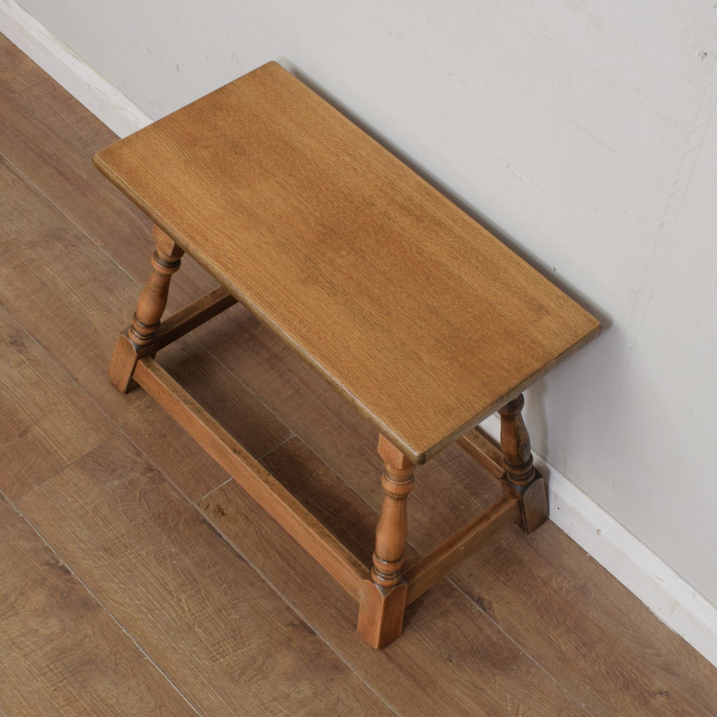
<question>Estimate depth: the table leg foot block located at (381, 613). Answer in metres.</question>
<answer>~1.815 metres</answer>
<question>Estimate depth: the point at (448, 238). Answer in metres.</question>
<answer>~1.756 metres</answer>
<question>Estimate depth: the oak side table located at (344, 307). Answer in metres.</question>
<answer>~1.689 metres</answer>
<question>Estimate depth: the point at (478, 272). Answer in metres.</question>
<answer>~1.728 metres</answer>
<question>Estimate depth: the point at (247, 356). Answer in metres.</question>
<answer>~2.135 metres</answer>
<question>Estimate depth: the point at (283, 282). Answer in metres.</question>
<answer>~1.705 metres</answer>
